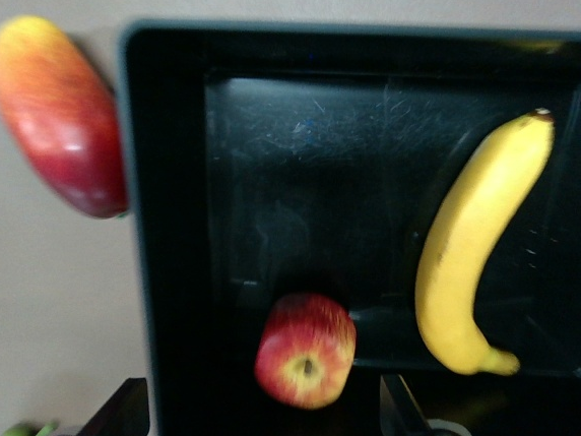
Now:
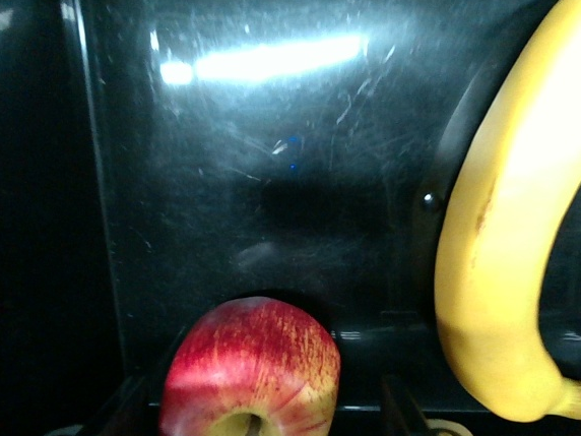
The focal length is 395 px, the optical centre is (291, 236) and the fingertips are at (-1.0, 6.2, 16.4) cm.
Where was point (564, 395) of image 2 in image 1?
[490, 358]
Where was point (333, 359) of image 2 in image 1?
[352, 331]
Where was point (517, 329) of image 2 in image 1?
[459, 318]
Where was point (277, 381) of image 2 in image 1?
[324, 342]
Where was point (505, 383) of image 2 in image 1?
[452, 349]
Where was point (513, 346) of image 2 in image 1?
[457, 327]
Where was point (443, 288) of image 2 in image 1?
[419, 290]
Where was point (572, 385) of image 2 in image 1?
[496, 352]
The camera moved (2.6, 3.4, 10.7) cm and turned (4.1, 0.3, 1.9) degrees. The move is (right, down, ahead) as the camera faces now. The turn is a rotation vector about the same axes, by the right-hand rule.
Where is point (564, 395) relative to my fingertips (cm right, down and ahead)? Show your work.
Same point in image 1: (490, 358)
Lens distortion: small
With the camera's turn undone = (490, 358) rotated by (-4.1, -0.3, -1.9) degrees = (497, 382)
Shift in x = 497 − 564 = -67 px
Pixels from centre = 497 − 291 = 206 px
Depth = (focal length × move right − pixels from centre × move ahead) ÷ shift = (395 × 2.6 − 206 × 10.7) ÷ (-67) = (1027 − 2204.2) ÷ (-67) = -1177.2 ÷ (-67) = 17.6 cm
Right of the camera ≈ 12.3 cm
Down from the camera ≈ 7.2 cm
From the fingertips = (right, down, depth) − fingertips = (12.3, 7.2, 17.6) − (-1.0, 6.2, 16.4) = (13.3, 1.0, 1.2) cm
Is that point where the fingertips would close? no
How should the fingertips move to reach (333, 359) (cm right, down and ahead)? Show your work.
Same point in image 1: (352, 331)
Lens distortion: small
With the camera's turn undone = (352, 331) rotated by (-4.1, -0.3, -1.9) degrees = (355, 359)
Shift in x = 355 − 333 = 22 px
Pixels from centre = 355 − 291 = 64 px
Depth = (focal length × move right − pixels from centre × move ahead) ÷ shift = (395 × 2.6 − 64 × 10.7) ÷ 22 = (1027 − 684.8) ÷ 22 = 342.2 ÷ 22 = 15.6 cm
Right of the camera = (x − centre x) × depth ÷ focal length = (333 − 291) × 15.6 ÷ 395 = 1.7 cm
Down from the camera = (y − centre y) × depth ÷ focal length = (359 − 236) × 15.6 ÷ 395 = 4.9 cm
From the fingertips = (right, down, depth) − fingertips = (1.7, 4.9, 15.6) − (-1.0, 6.2, 16.4) = (2.7, -1.3, -0.8) cm
Is that point where the fingertips would close? maybe
